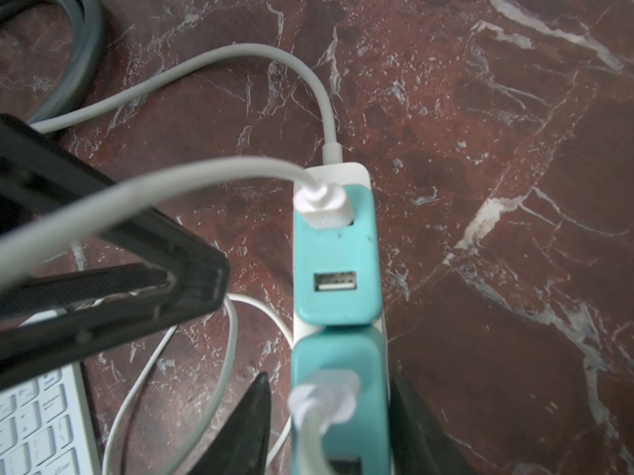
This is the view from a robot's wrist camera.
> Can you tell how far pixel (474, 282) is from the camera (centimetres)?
13.4
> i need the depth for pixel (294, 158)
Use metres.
0.175
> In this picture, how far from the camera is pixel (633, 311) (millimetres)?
116
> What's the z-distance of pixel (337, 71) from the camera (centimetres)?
18.4
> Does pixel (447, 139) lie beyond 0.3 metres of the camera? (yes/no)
No.
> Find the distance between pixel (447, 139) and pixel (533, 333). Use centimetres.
10.5
